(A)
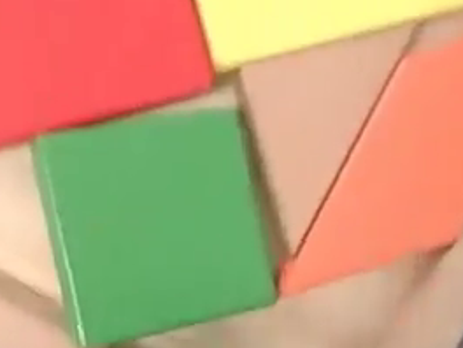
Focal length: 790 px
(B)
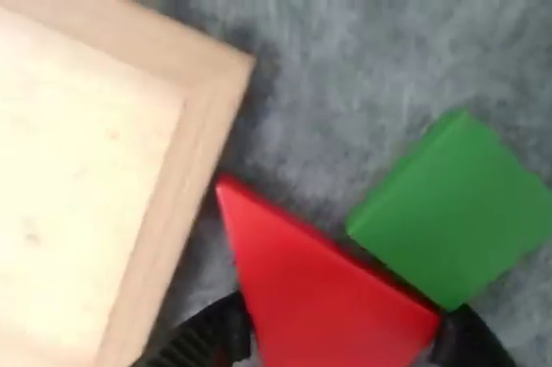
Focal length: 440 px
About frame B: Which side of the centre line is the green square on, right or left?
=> right
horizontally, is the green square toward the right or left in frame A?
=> left
